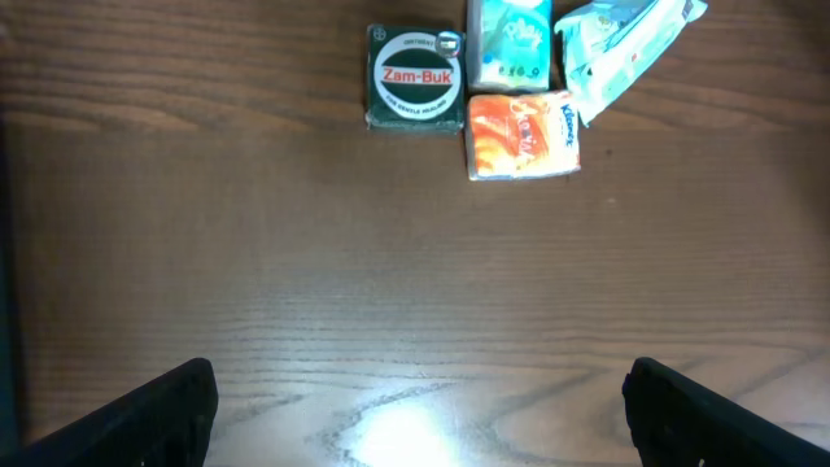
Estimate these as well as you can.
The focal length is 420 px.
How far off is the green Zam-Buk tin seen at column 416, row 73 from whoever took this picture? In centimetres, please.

26.9 cm

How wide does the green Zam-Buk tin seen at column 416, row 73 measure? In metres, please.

0.062 m

